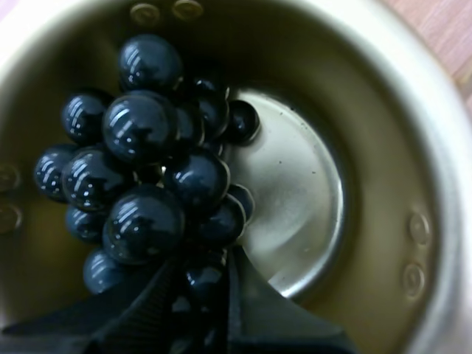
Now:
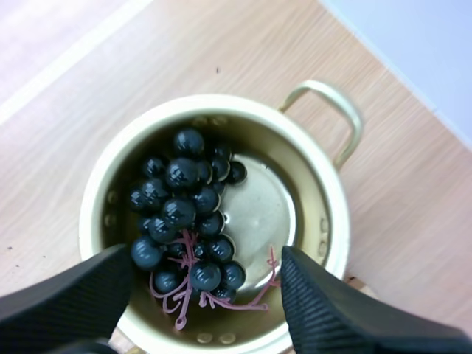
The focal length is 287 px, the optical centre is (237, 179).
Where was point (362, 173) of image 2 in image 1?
out of view
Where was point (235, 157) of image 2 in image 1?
[238, 93]
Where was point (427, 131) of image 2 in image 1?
out of view
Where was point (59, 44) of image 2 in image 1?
out of view
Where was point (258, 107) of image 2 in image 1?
out of view
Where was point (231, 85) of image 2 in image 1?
out of view
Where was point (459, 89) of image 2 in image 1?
out of view
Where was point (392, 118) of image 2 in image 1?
out of view
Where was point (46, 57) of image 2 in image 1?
out of view
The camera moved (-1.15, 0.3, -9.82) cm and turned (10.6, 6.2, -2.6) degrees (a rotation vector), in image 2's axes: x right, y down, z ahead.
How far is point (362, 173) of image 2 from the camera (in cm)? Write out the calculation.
Match in image 1: out of view, so can't triangulate
Estimated depth ~ 24.5 cm
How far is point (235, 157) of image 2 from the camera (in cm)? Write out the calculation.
Match in image 1: (238, 93)
Lens distortion: small
Without the rotation = (238, 93) rotated by (-10.6, -6.2, 2.6) degrees = (210, 148)
Shift in x = 210 - 235 = -25 px
Pixels from centre = 210 - 237 = -27 px
Depth = (focal length * move right - pixels from centre * move ahead) / shift = (287 * (-1.15) - (-27) * (-9.82)) / (-25) = (-330.05 - 265.14) / (-25) = -595.19 / (-25) = 23.8 cm
